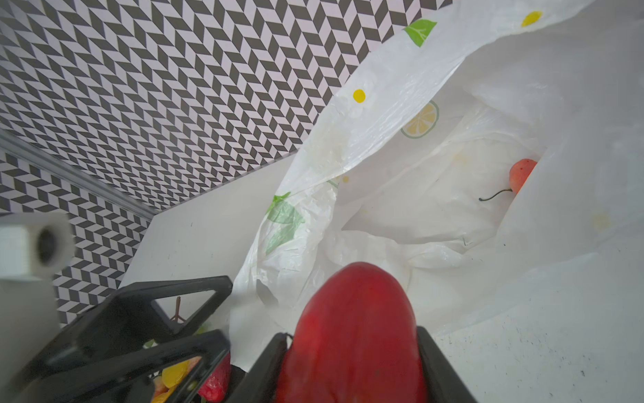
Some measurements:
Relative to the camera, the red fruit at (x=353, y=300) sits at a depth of 8.3 cm.
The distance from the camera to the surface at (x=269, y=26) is 39.7 cm.
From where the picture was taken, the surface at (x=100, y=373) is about 11.8 cm away.
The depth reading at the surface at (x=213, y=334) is 14.6 cm.
